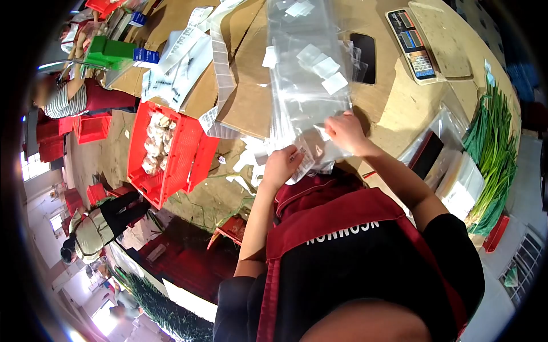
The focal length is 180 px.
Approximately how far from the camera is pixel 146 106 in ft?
2.562

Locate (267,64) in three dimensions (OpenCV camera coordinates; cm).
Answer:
(-5.9, -31.1, 43.7)

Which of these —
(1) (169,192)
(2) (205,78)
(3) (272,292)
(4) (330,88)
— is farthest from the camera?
(1) (169,192)

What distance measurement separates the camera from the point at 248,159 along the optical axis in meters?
1.399

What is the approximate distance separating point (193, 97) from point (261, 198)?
16.26 inches

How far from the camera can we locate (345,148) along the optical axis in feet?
1.324

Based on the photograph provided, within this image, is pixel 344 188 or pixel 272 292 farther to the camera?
pixel 344 188

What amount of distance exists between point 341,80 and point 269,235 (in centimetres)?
40.4

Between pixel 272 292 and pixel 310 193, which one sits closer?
pixel 272 292

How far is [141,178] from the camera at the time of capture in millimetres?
976

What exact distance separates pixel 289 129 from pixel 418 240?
41.4cm

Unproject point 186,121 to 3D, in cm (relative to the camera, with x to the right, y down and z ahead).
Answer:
(-55.9, -27.6, 81.8)

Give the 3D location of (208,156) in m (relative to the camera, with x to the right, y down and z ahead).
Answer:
(-0.668, -0.124, 1.371)

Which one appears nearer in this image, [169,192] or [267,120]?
[267,120]

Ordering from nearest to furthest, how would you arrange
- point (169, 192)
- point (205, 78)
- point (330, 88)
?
point (330, 88), point (205, 78), point (169, 192)

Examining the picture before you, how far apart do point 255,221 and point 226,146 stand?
1.207m

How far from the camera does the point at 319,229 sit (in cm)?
23.2

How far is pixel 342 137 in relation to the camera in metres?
0.400

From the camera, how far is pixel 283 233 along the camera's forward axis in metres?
0.281

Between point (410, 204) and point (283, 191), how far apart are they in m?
0.351

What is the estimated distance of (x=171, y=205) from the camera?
5.570ft

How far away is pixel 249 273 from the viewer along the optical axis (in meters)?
0.302

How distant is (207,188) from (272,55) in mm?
1456
